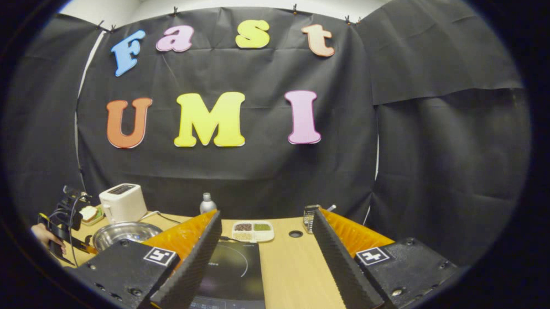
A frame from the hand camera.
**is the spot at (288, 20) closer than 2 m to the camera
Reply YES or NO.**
YES.

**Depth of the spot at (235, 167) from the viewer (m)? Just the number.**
0.849

